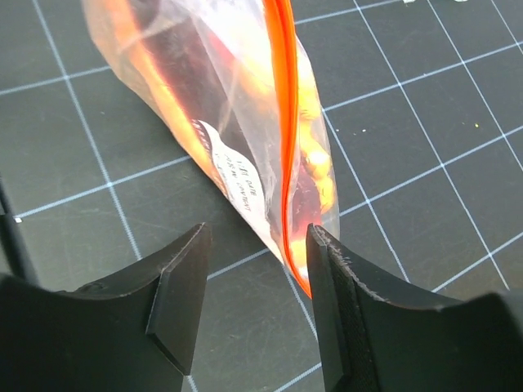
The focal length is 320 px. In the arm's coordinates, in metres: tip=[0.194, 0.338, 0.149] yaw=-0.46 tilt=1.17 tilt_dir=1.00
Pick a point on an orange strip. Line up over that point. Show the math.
Orange strip: pixel (283, 73)
Where the gripper would land: (222, 258)
Offset right in the picture ≈ -0.004 m
Offset up in the picture ≈ 0.045 m
Picture right, in the arm's axes = (cos(yaw), sin(yaw)) = (cos(-0.46), sin(-0.46)) = (0.896, -0.444)
Picture up, in the arm's axes = (-sin(yaw), cos(yaw)) = (0.444, 0.896)
Move = offset right × picture right + offset up × picture up = -0.004 × (0.896, -0.444) + 0.045 × (0.444, 0.896) = (0.016, 0.042) m
Target = tip + move = (0.194, 0.338) + (0.016, 0.042) = (0.210, 0.380) m
Length of the move = √(0.016² + 0.042²) = 0.045 m
Lined up already (within 0.02 m)? 0.045 ≥ 0.02, so no
